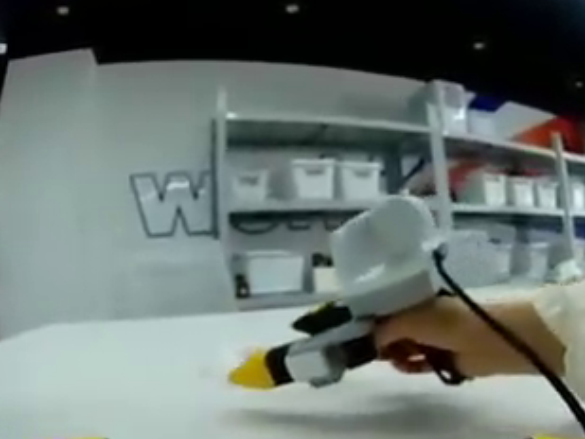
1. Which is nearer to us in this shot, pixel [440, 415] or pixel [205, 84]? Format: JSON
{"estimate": "pixel [440, 415]"}
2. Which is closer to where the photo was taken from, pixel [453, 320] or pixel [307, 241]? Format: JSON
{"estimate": "pixel [453, 320]"}
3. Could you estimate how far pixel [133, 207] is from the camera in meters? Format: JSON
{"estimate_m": 2.61}
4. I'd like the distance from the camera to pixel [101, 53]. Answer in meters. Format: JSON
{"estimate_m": 2.76}
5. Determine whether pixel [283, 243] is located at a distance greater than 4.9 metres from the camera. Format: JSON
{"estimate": false}
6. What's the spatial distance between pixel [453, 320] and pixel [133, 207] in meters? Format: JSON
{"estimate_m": 2.65}
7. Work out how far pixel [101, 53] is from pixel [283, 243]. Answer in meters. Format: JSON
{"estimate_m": 2.12}
